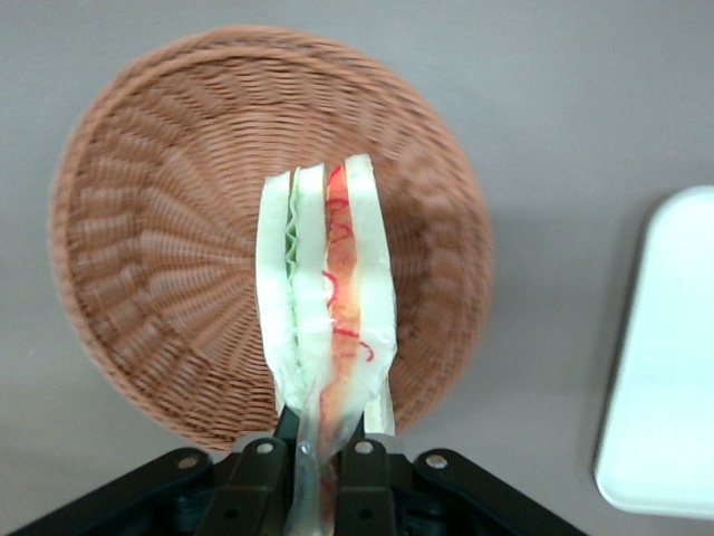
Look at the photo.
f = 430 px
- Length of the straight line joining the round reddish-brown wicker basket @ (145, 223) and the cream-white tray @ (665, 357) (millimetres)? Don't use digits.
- Four hundred ten millimetres.
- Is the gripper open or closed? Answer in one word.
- Closed
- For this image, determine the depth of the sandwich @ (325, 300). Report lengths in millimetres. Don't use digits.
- One hundred forty-five millimetres.
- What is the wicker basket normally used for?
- Holding or serving food and other items
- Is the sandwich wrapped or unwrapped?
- The sandwich is wrapped in clear plastic.
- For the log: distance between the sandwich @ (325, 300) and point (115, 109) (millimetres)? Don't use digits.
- Two hundred thirteen millimetres.
